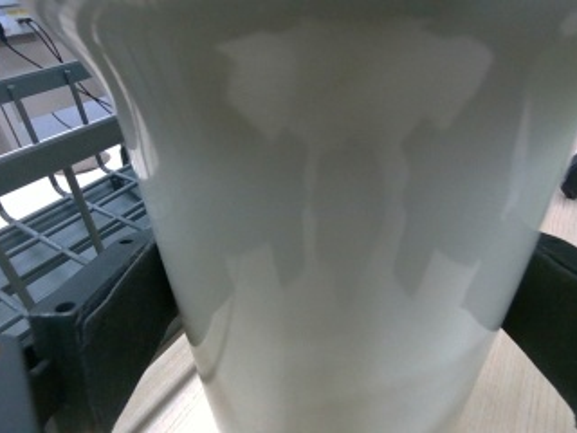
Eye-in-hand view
<question>Verify: the surface at (101, 379) has smaller depth from the camera than the surface at (31, 240).</question>
<answer>yep</answer>
<question>Report the depth value at the surface at (18, 35). Tell me briefly.</question>
<answer>It's 1.364 m away.</answer>
<question>Of the surface at (58, 85) and the surface at (36, 338), which lies nearer to the camera? Tell me briefly.</question>
<answer>That's the surface at (36, 338).</answer>
<question>Distance from the surface at (22, 127) to the surface at (101, 379)? Tell me briefly.</question>
<answer>I'd say 1.747 m.</answer>
